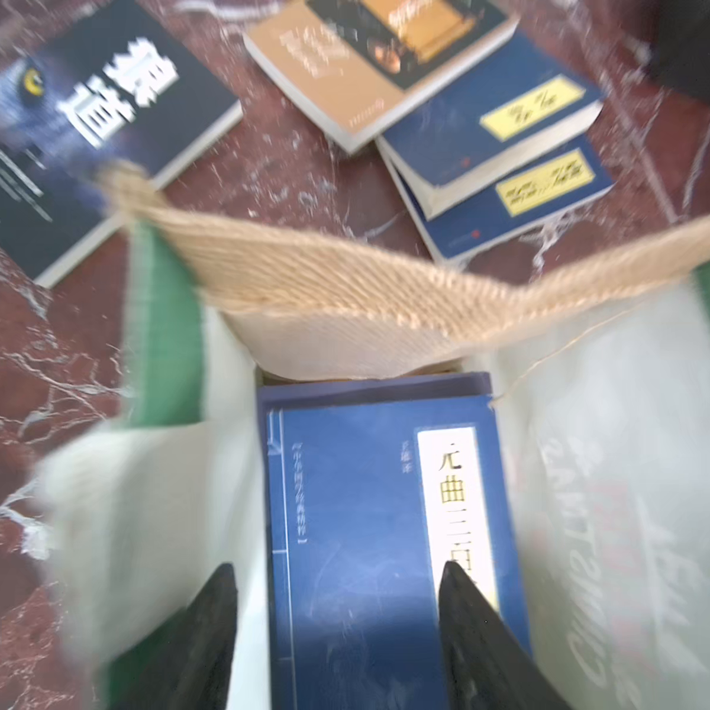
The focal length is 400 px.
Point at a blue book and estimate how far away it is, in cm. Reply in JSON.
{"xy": [517, 107], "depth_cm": 34.4}
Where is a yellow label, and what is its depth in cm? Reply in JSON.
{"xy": [560, 92], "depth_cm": 34.8}
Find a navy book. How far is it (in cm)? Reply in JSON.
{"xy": [110, 94], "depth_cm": 32.3}
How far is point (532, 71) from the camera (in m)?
0.361
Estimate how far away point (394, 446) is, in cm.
22.1
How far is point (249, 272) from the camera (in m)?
0.093
